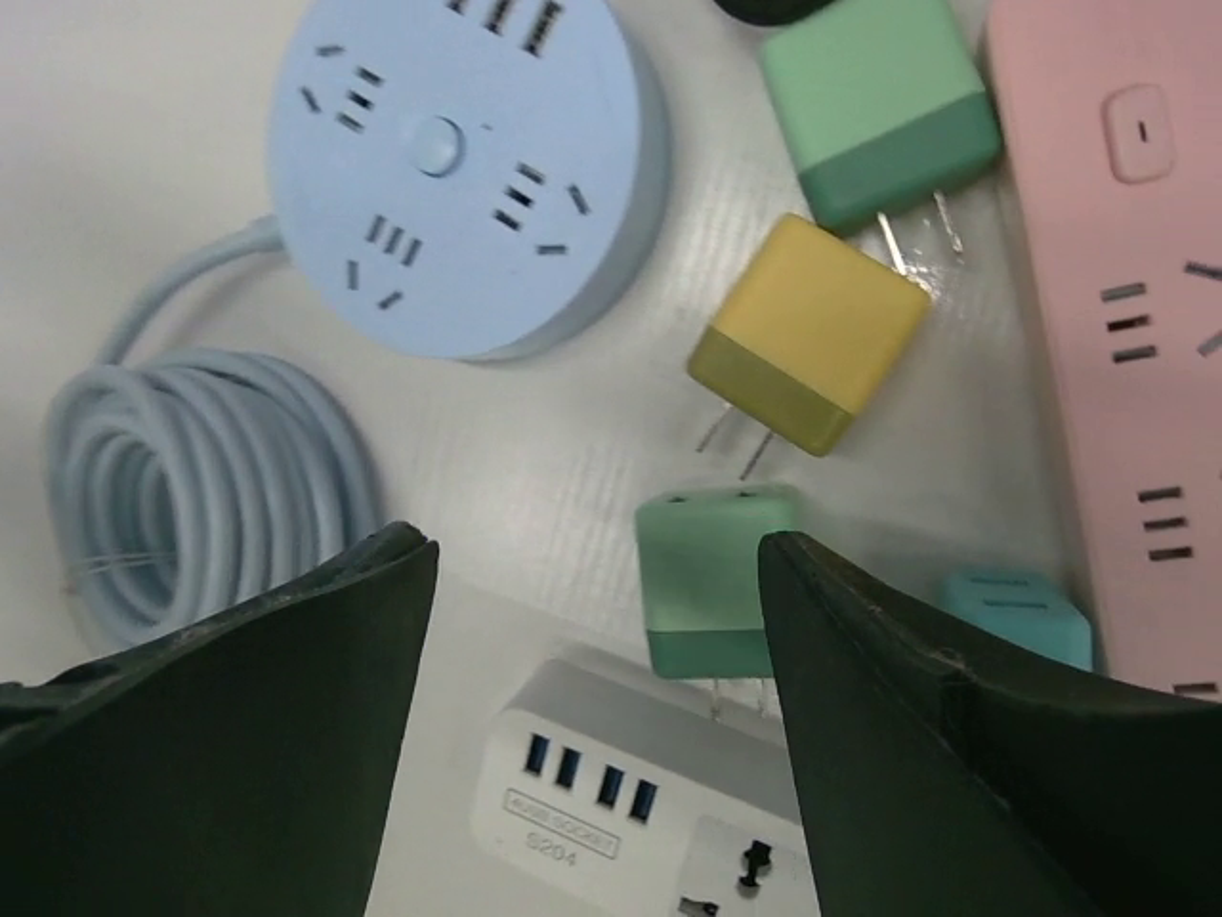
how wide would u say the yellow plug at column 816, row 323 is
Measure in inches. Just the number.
1.6
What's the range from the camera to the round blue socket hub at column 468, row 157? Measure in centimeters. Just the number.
18.9
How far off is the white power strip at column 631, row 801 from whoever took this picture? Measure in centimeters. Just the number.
19.6
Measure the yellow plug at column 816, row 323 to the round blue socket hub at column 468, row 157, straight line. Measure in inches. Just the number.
3.8
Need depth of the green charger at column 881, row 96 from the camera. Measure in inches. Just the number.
6.3
